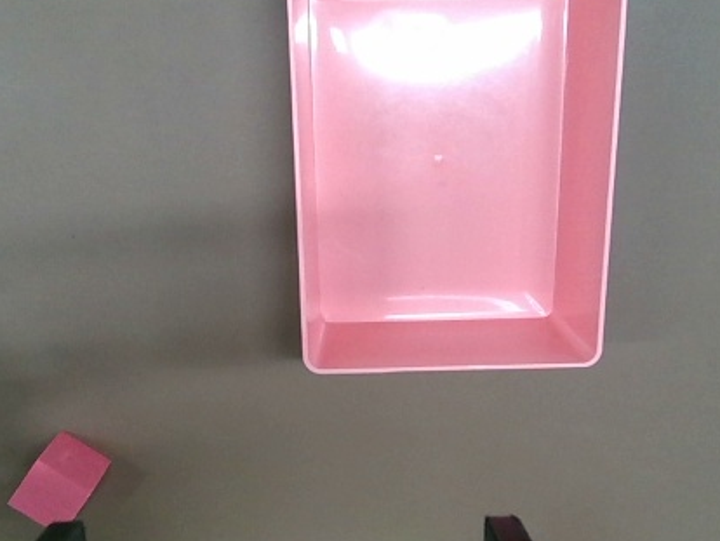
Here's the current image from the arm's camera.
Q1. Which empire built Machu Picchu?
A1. Machu Picchu was built by the Inca Empire.

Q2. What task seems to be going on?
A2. The robot seems to be doing a pick-and-place task, probably putting a small block into a container.

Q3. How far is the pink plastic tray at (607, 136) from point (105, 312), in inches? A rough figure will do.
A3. approximately 19 inches

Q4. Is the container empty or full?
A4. The container is empty.

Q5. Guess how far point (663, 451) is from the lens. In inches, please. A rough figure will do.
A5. approximately 27 inches

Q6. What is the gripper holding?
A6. The gripper doesn't appear to be holding anything.

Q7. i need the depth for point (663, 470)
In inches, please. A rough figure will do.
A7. approximately 27 inches

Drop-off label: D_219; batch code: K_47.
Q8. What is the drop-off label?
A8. The drop-off label is D_219.

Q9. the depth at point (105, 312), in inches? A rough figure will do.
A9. approximately 25 inches

